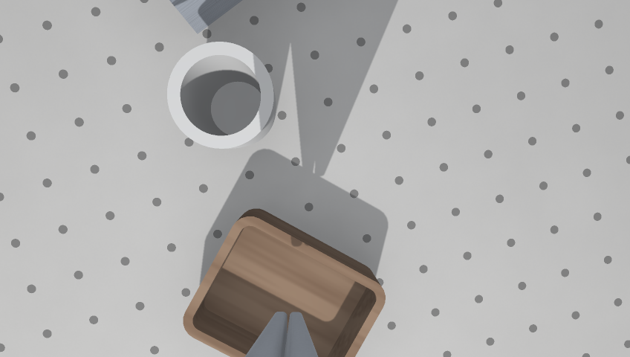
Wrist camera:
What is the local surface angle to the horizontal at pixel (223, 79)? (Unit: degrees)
87 degrees.
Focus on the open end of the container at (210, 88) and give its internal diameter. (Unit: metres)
0.031 m.
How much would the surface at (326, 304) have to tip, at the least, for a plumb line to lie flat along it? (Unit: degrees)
90 degrees.
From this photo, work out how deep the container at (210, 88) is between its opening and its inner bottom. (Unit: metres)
0.045 m.
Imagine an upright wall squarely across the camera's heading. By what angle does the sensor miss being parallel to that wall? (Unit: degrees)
86 degrees.
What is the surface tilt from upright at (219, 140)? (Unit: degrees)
90 degrees.
